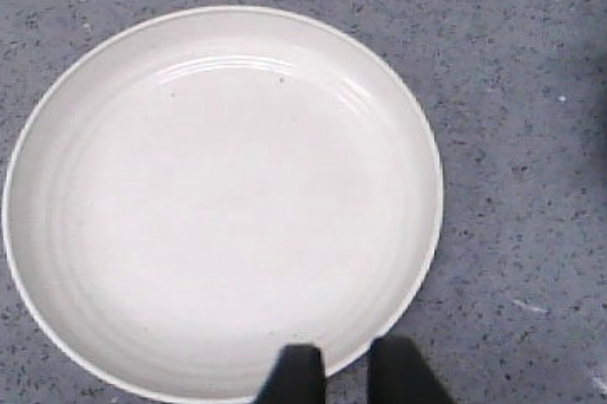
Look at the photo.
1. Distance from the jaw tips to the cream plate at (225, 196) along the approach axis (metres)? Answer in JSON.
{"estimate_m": 0.261}
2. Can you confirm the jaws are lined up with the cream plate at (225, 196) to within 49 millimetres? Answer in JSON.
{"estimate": false}
